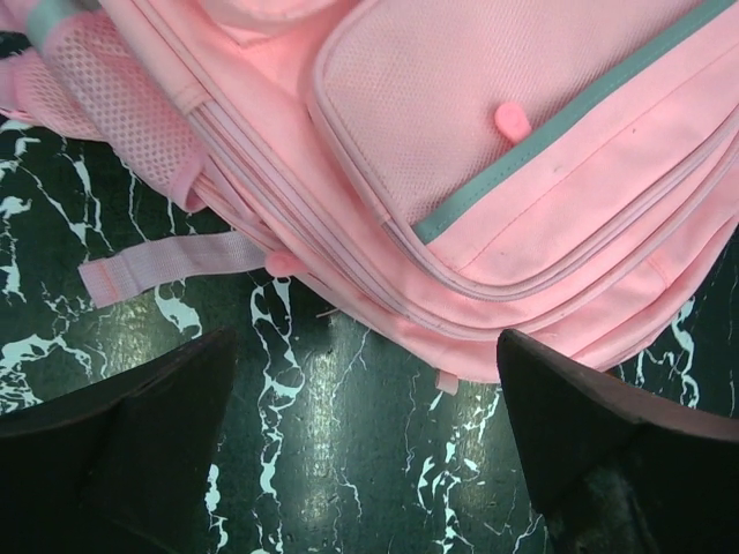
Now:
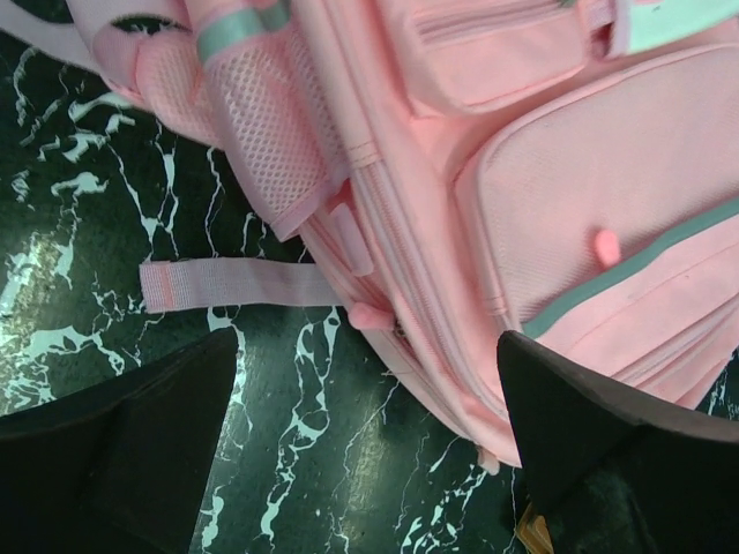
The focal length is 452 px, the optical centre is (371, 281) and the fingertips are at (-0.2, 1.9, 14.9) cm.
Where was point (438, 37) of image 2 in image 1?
out of view
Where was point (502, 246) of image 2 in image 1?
[366, 149]
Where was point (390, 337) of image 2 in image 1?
[313, 278]
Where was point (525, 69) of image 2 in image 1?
out of view
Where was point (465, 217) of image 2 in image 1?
[322, 131]
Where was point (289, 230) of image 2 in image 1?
[182, 198]
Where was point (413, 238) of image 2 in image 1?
[273, 168]
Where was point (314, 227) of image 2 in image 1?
[213, 190]
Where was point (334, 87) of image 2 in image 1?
[135, 40]
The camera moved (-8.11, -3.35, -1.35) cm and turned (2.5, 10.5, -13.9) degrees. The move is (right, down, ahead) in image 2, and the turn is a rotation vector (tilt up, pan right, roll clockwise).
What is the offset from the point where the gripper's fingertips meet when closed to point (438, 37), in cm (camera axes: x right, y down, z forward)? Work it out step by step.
Match in image 1: out of view, so can't triangulate
Estimated depth ≈ 17.4 cm
Right of the camera = (x − centre x) × depth ÷ focal length = (438 − 371) × 17.4 ÷ 452 = 2.6 cm
Down from the camera = (y − centre y) × depth ÷ focal length = (37 − 281) × 17.4 ÷ 452 = -9.4 cm
From the fingertips = (right, down, depth) − fingertips = (2.6, -9.4, 17.4) − (-0.2, 1.9, 14.9) = (2.8, -11.3, 2.5) cm
Between the fingers? no
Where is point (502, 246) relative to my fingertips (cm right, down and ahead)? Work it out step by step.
Match in image 1: (366, 149)
Lens distortion: small
With the camera's turn undone = (366, 149) rotated by (-2.5, -10.5, 13.9) degrees = (313, 161)
Parallax in x = 313 − 502 = -189 px
Pixels from centre = 313 − 371 = -58 px
Depth = (focal length × move right − pixels from centre × move ahead) ÷ parallax = (452 × (-8.11) − (-58) × (-1.35)) ÷ (-189) = (-3665.72 − 78.3) ÷ (-189) = -3744.02 ÷ (-189) = 19.8 cm
Right of the camera = (x − centre x) × depth ÷ focal length = (502 − 371) × 19.8 ÷ 452 = 5.7 cm
Down from the camera = (y − centre y) × depth ÷ focal length = (246 − 281) × 19.8 ÷ 452 = -1.5 cm
From the fingertips = (right, down, depth) − fingertips = (5.7, -1.5, 19.8) − (-0.2, 1.9, 14.9) = (5.9, -3.4, 4.9) cm
Between the fingers? no
